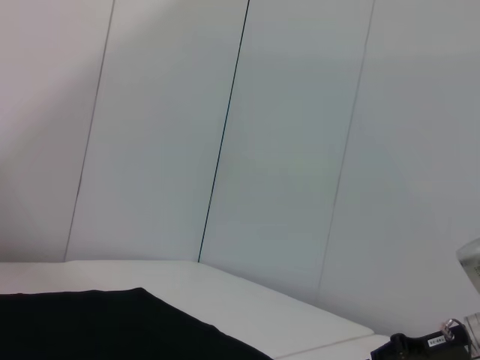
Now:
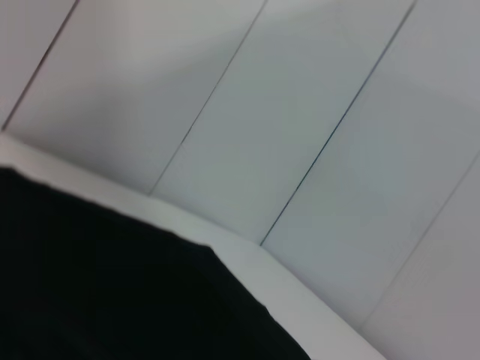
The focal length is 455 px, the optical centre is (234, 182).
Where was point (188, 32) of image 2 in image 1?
[36, 84]
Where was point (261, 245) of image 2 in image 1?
[198, 260]
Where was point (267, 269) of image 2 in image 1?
[210, 281]
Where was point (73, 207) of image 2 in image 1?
out of view
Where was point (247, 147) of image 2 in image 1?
[146, 172]
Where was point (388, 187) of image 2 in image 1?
[290, 158]
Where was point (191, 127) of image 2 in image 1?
[80, 175]
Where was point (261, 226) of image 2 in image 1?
[192, 240]
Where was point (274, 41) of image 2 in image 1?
[129, 62]
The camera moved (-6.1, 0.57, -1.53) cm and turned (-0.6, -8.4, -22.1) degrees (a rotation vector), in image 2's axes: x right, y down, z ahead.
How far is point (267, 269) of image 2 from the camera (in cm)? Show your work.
Match in image 1: (210, 281)
Lens distortion: small
Without the rotation = (210, 281) rotated by (0.6, 8.4, 22.1) degrees = (241, 272)
Parallax in x = 241 − 267 = -26 px
Pixels from centre = 241 − 234 = 7 px
Depth = (focal length × move right − pixels from centre × move ahead) ÷ parallax = (455 × (-6.1) − 7 × (-1.53)) ÷ (-26) = (-2775.5 − (-10.71)) ÷ (-26) = -2764.79 ÷ (-26) = 106.3 cm
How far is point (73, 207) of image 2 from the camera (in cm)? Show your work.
Match in image 1: out of view, so can't triangulate
Depth by eye ≈ 67.5 cm
